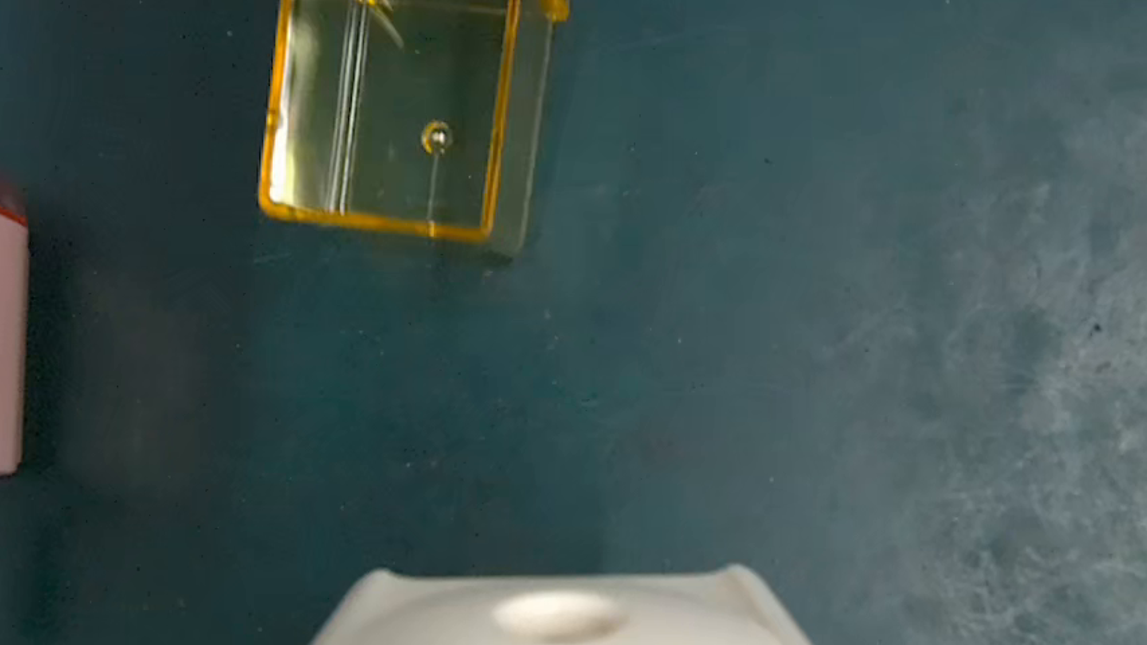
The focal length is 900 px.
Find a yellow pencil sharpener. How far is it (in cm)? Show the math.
Location: (414, 164)
Edges: (278, 27), (545, 71)
Span in pixels = √((545 - 278)² + (71 - 27)²) = 271 px
True span ≈ 5.7 cm
Depth = focal length × true span / span in pixels = 900 × 5.7 / 271 = 18.9 cm
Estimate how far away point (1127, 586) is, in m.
0.16
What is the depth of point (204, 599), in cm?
18.1
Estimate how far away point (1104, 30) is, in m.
0.18
